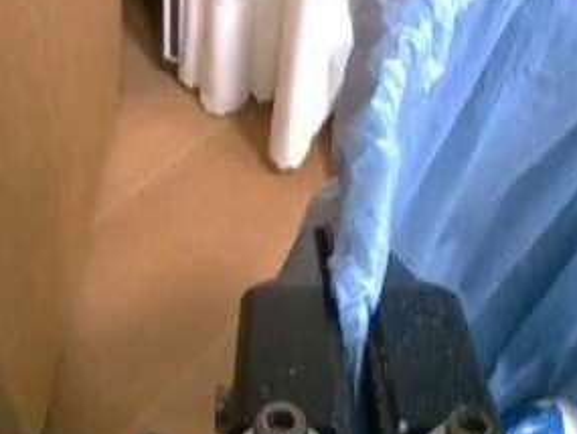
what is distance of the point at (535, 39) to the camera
170mm

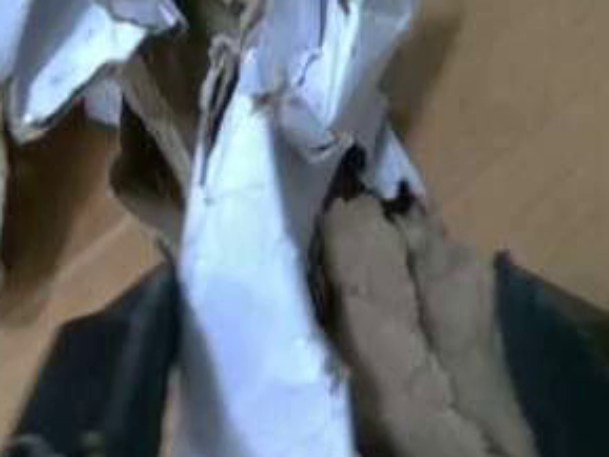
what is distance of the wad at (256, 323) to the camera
108mm

